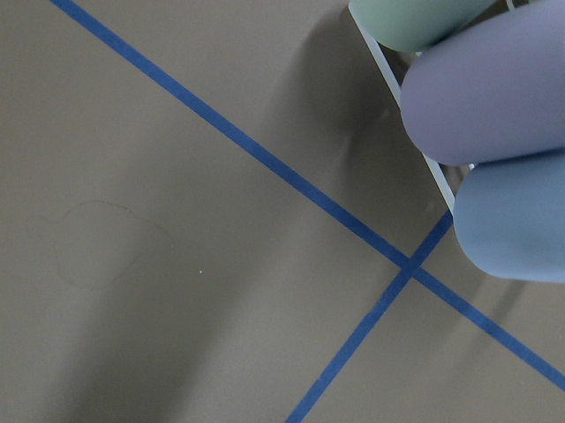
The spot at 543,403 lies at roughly 12.1 in from the camera.
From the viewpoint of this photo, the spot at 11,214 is 11.6 in away.
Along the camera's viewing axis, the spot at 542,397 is 12.1 in out.
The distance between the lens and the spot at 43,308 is 11.6 in.
